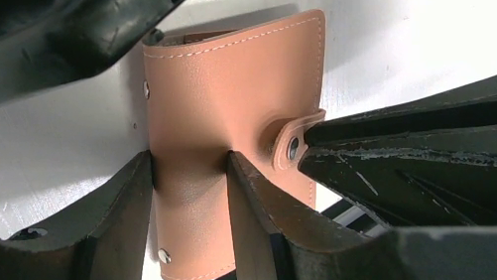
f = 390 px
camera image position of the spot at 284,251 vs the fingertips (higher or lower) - lower
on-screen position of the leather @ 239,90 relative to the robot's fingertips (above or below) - above
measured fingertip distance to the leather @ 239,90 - 0.03 m
